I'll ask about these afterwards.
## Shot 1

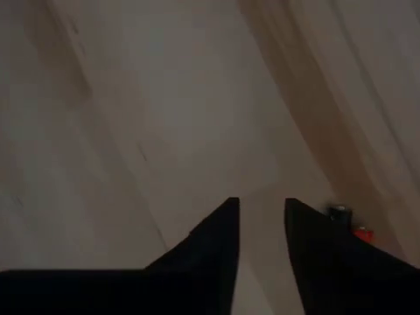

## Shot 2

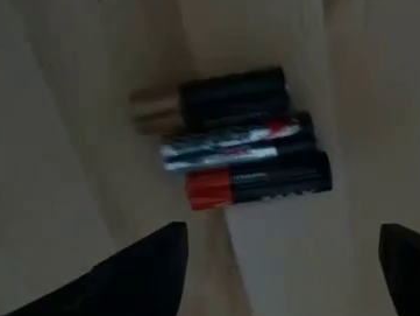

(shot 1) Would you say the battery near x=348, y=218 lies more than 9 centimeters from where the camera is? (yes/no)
Yes.

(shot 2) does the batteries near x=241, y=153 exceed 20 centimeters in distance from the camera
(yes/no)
No.

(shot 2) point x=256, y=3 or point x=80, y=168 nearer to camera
Point x=256, y=3.

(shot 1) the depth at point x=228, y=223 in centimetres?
Roughly 7.8 centimeters.

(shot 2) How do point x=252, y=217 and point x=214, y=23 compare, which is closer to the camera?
Point x=214, y=23.

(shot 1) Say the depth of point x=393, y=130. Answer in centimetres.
Roughly 15.7 centimeters.

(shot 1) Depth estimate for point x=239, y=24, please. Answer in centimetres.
Roughly 16.9 centimeters.

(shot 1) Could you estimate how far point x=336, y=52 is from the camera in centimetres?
Roughly 15.9 centimeters.

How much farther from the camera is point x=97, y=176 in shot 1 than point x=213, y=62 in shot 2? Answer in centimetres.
8.2 centimeters.

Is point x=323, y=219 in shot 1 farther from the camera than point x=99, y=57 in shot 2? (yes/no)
No.

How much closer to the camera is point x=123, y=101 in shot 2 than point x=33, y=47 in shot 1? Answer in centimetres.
7.4 centimeters.

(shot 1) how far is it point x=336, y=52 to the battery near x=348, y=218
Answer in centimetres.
Roughly 9.9 centimeters.

